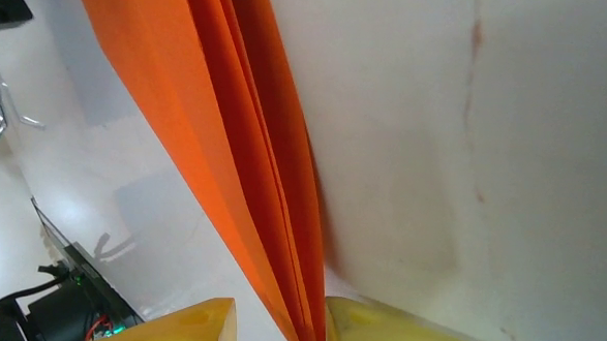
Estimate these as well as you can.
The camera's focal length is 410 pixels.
left or right of the jaws: the partly orange paper sheet seen at [204, 68]
left
How far must I push the gripper forward so the fingertips line up with the partly orange paper sheet seen at [204, 68]? Report lengths in centimeters. No need to be exact. Leave out the unit.
2
Would the jaws have to travel up or down in the wrist-cam image to be aimed directly at the partly orange paper sheet seen at [204, 68]?
up
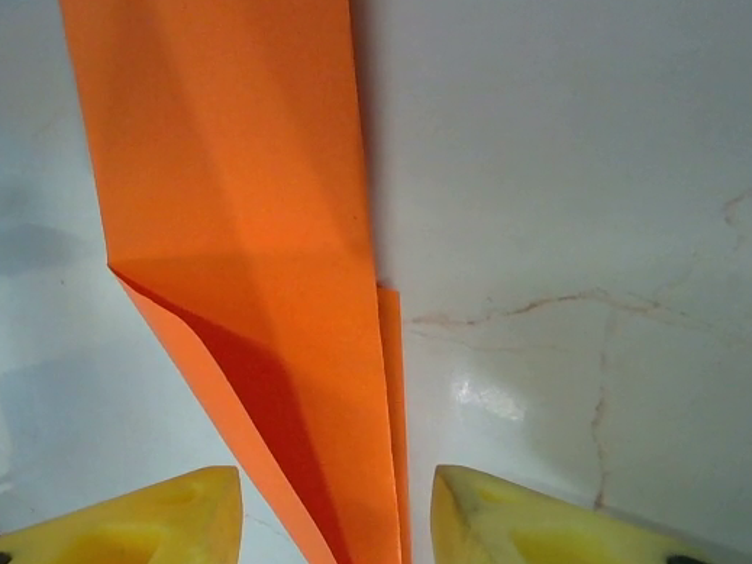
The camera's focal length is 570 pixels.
left or right of the jaws: the partly orange paper sheet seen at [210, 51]
left
How far must I push the gripper forward so the fingertips line up with the partly orange paper sheet? Report lengths in centimeters. No need to be exact. Leave out the unit.
7
Would the jaws have to travel up or down in the wrist-cam image to be aimed directly at the partly orange paper sheet?
up
